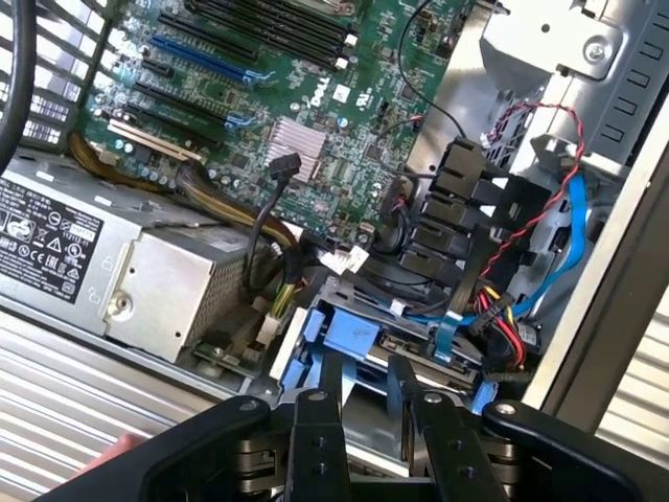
Between the disk at (349, 336) and the surface at (301, 220), the one lying at greater depth is the surface at (301, 220).
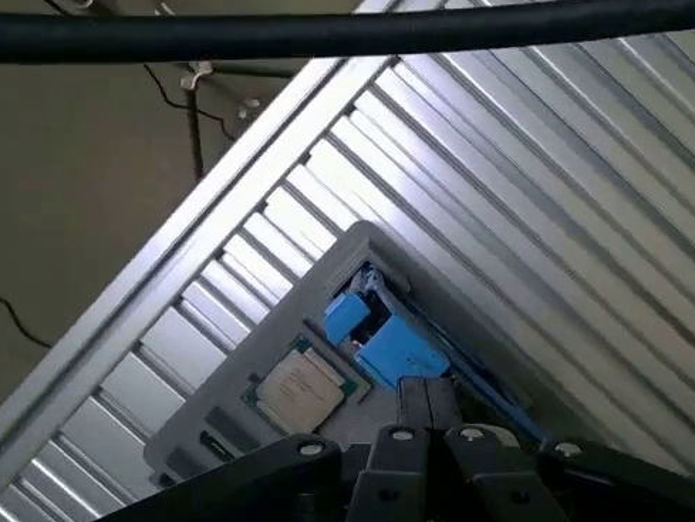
Between the disk at (383, 337) and the surface at (384, 471), the one lying at greater depth is the disk at (383, 337).
